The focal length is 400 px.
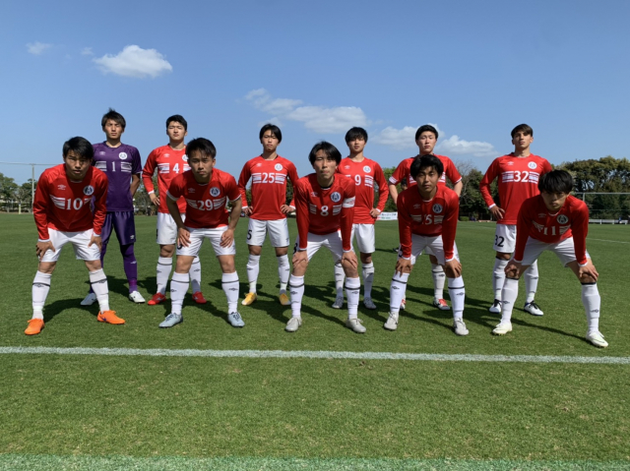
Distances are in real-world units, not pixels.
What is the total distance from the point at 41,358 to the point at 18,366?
0.18 m

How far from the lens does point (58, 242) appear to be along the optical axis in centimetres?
435

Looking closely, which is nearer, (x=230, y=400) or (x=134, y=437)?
(x=134, y=437)

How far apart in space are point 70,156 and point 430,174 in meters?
3.64

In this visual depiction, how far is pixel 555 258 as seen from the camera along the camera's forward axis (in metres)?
10.6

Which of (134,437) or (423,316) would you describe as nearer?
(134,437)

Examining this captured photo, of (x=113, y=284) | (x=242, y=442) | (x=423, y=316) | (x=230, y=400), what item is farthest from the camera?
(x=113, y=284)

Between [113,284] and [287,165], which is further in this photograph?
[113,284]

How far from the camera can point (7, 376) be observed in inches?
117

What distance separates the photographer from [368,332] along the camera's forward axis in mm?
4266

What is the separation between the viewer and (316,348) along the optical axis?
372 centimetres

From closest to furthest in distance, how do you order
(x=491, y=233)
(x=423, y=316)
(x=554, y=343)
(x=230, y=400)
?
(x=230, y=400) < (x=554, y=343) < (x=423, y=316) < (x=491, y=233)

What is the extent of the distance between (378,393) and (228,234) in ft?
8.26

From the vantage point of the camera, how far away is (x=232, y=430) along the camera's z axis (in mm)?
2328

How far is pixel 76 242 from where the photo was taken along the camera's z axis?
14.5 feet

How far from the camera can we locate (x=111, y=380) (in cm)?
296

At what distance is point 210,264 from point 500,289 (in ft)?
21.1

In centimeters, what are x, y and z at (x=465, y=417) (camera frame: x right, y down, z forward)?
(94, 114, 250)

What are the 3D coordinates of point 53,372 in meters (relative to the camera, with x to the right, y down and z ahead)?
(-2.00, 1.05, 3.07)

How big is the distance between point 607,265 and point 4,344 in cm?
1130

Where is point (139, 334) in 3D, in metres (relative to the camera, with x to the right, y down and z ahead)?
(-1.78, 1.00, 4.04)

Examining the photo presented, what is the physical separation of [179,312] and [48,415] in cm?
205

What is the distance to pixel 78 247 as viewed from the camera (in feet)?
14.6
